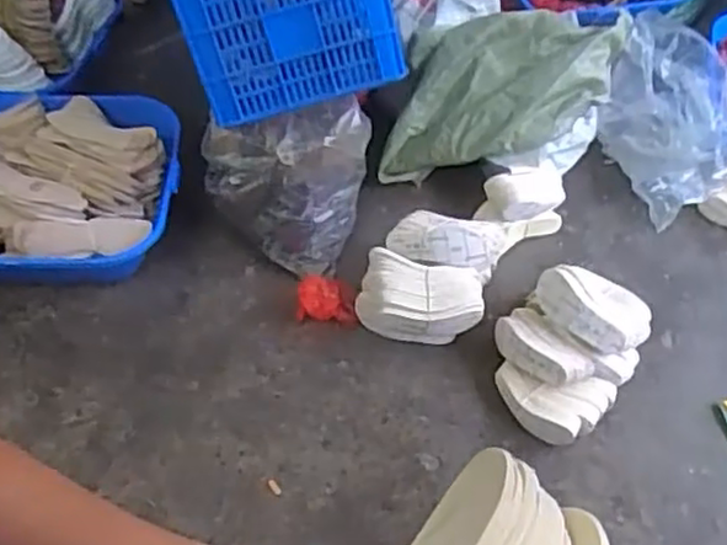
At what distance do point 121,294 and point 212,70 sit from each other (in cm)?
55.0

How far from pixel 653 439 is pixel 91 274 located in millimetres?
1254

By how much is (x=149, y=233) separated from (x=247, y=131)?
29.8cm

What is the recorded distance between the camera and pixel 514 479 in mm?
420

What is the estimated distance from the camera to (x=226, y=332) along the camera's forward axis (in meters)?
1.79

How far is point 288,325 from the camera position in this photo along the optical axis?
1797 mm

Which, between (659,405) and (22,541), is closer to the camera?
(22,541)

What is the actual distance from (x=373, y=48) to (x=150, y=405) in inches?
33.13

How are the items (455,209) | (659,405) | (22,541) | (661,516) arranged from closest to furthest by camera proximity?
(22,541)
(661,516)
(659,405)
(455,209)

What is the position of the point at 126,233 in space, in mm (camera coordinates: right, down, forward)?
(-490, -80, 1728)

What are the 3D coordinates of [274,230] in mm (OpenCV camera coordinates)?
(-195, -92, 1832)

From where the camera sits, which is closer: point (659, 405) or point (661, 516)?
point (661, 516)

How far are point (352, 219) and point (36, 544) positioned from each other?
1525mm

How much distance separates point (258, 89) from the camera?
5.437 ft

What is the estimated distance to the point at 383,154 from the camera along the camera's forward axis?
2.04m

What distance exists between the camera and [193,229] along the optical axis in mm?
2019

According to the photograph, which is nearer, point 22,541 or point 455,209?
point 22,541

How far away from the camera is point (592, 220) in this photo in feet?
6.55

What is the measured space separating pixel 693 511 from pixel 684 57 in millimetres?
1153

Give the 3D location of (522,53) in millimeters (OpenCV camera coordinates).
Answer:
(384, -526, 1951)

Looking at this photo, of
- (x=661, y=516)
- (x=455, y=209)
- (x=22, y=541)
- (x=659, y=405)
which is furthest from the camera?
(x=455, y=209)

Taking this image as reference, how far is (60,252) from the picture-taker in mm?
1704

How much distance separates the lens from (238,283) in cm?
186.7
